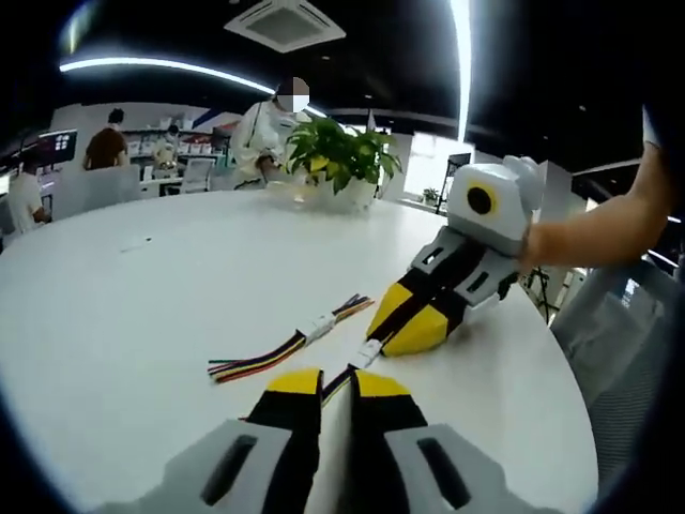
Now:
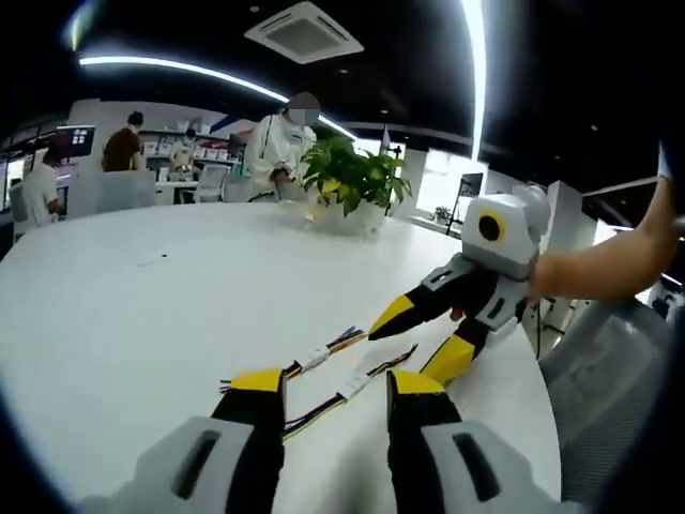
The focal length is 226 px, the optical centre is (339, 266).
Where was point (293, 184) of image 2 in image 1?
[279, 171]
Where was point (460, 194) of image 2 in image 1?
[448, 174]
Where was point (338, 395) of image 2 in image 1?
[350, 367]
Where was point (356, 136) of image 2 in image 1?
[342, 122]
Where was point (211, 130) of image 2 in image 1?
[193, 125]
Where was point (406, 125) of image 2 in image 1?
[391, 110]
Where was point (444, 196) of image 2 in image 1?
[432, 178]
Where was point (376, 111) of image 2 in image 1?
[360, 97]
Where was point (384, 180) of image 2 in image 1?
[373, 157]
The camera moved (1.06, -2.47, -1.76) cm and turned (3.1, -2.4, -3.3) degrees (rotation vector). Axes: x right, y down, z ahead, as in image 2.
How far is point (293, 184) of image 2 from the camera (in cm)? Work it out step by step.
In image 1: (279, 171)
Lens distortion: too large to triangulate
Depth ≈ 134.6 cm
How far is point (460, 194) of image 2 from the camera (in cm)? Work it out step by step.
In image 1: (448, 174)
Lens distortion: too large to triangulate
Depth ≈ 263.8 cm
